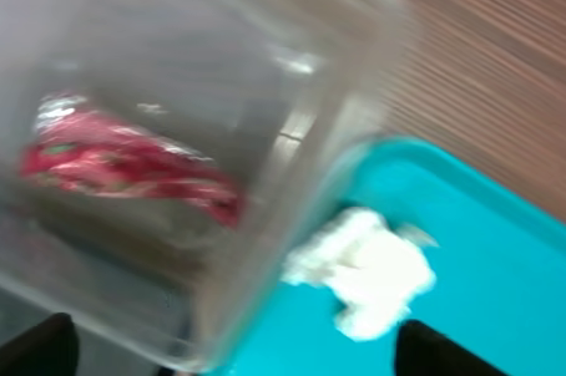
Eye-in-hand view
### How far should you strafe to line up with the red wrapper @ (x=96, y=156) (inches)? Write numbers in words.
Left by four inches.

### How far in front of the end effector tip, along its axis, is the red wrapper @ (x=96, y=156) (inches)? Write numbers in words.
Seven inches.

